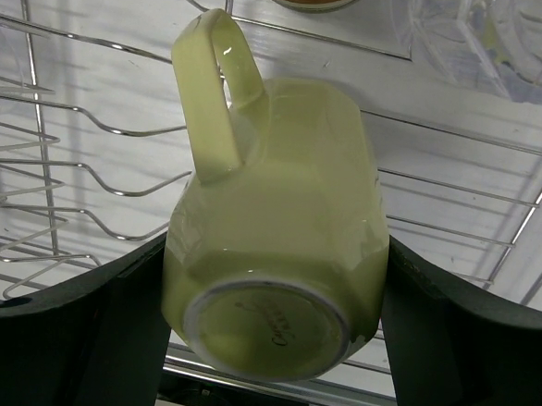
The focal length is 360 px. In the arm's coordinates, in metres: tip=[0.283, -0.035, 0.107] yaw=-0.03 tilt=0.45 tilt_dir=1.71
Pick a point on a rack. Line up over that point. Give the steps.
Rack: pixel (494, 244)
Going straight down, the gripper lands at: (280, 238)
Error right in the image ≈ 0.139 m
Error up in the image ≈ -0.057 m
Image right, in the arm's axes = (cos(yaw), sin(yaw)) = (cos(-0.03), sin(-0.03)) = (1.000, -0.030)
Image up, in the arm's axes = (-sin(yaw), cos(yaw)) = (0.030, 1.000)
Move = error right * image right + error up * image up = 0.139 * (1.000, -0.030) + (-0.057) * (0.030, 1.000) = (0.137, -0.061) m
Target = tip + move = (0.283, -0.035) + (0.137, -0.061) = (0.420, -0.096) m
Length of the move = sqrt(0.137^2 + (-0.061)^2) = 0.150 m
Lined up to begin with (within 0.02 m)? 0.150 >= 0.02, so no
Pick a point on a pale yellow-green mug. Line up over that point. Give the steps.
Pale yellow-green mug: pixel (278, 237)
Going straight down, the gripper lands at: (280, 238)
Error right in the image ≈ 0.006 m
Error up in the image ≈ 0.031 m
Image right, in the arm's axes = (cos(yaw), sin(yaw)) = (cos(-0.03), sin(-0.03)) = (1.000, -0.030)
Image up, in the arm's axes = (-sin(yaw), cos(yaw)) = (0.030, 1.000)
Move = error right * image right + error up * image up = 0.006 * (1.000, -0.030) + 0.031 * (0.030, 1.000) = (0.007, 0.031) m
Target = tip + move = (0.283, -0.035) + (0.007, 0.031) = (0.290, -0.004) m
Length of the move = sqrt(0.007^2 + 0.031^2) = 0.032 m
Lined up to begin with (within 0.02 m)? 0.032 >= 0.02, so no
